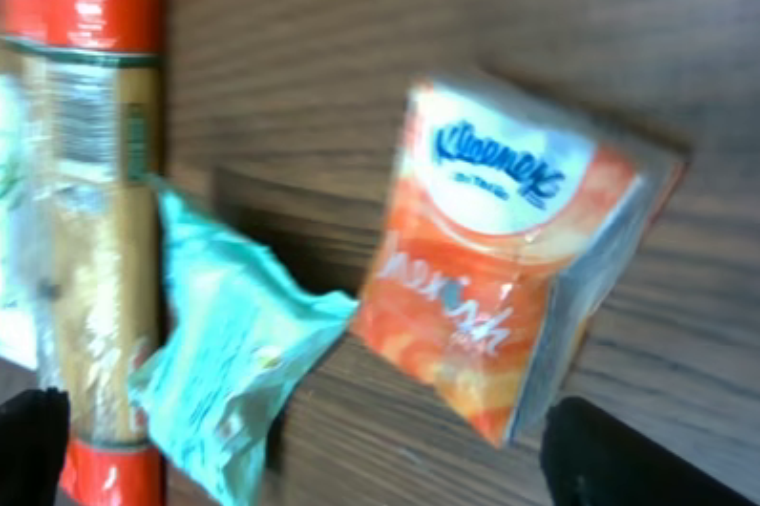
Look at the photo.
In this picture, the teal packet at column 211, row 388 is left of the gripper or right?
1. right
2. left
2. left
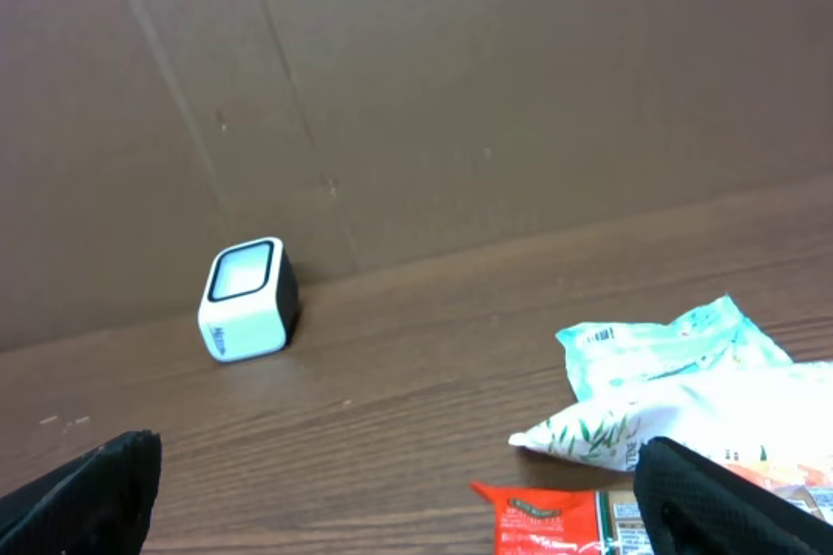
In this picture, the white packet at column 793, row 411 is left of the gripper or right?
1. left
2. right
2. right
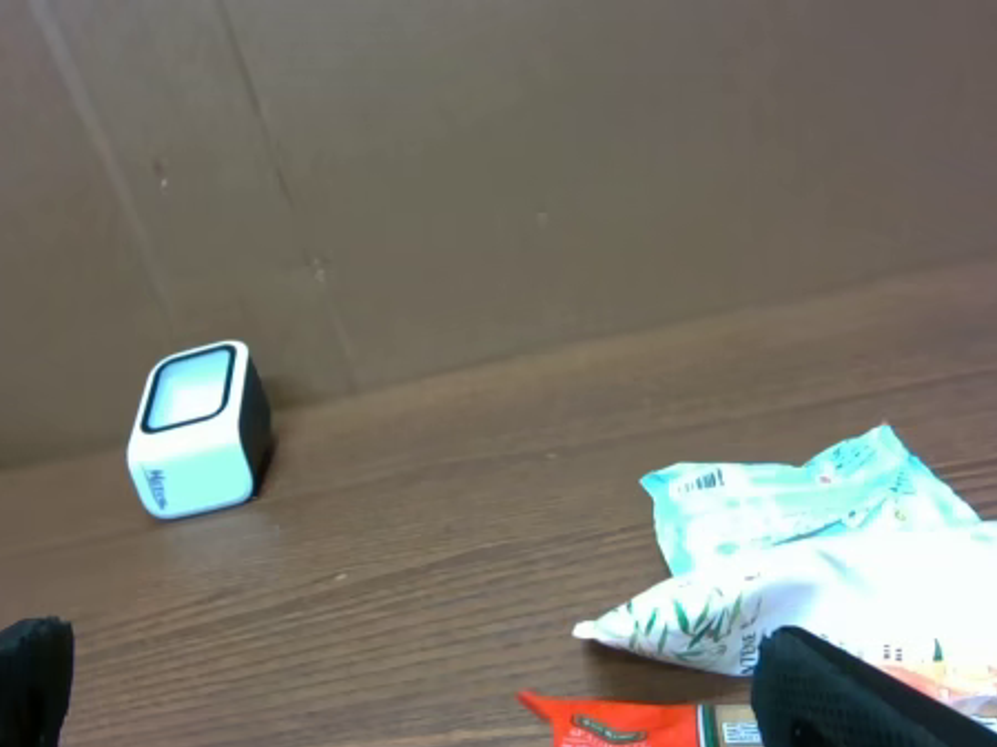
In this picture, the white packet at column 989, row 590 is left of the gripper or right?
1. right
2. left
1. right
